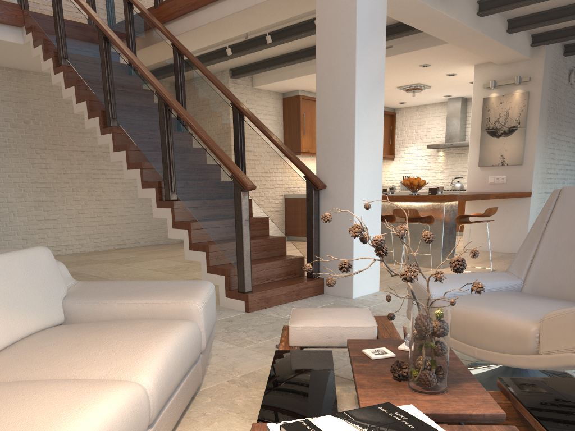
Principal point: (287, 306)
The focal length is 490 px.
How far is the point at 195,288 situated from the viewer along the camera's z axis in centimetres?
258

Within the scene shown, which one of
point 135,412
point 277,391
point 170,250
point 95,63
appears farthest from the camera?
point 170,250

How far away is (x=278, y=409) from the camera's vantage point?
1.57 m

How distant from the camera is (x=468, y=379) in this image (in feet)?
5.29

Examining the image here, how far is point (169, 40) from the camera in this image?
6.17m

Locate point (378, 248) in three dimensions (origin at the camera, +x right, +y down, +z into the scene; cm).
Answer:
(25, -16, 137)

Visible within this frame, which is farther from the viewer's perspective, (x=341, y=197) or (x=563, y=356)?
(x=341, y=197)

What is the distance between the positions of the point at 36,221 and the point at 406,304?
643 centimetres

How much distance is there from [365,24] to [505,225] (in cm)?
451

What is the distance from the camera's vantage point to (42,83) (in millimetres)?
7715

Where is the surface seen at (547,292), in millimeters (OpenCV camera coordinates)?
(1437, -81, 2709)

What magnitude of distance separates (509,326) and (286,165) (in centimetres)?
315

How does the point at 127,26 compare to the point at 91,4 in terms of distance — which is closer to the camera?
the point at 127,26

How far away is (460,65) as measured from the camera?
7.46 m

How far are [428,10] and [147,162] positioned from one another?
10.6ft

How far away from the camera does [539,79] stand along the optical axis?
6.88 meters

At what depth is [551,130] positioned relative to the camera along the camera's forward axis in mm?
7452

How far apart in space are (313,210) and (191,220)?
1.19 metres

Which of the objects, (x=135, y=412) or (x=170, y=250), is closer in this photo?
(x=135, y=412)

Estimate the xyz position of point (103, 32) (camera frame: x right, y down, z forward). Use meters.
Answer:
(-1.86, -2.76, 4.93)

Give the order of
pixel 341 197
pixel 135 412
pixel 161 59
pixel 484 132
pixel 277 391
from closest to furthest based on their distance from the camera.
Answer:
pixel 135 412 → pixel 277 391 → pixel 341 197 → pixel 161 59 → pixel 484 132

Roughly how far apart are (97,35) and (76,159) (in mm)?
3588

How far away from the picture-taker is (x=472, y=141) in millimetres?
7671
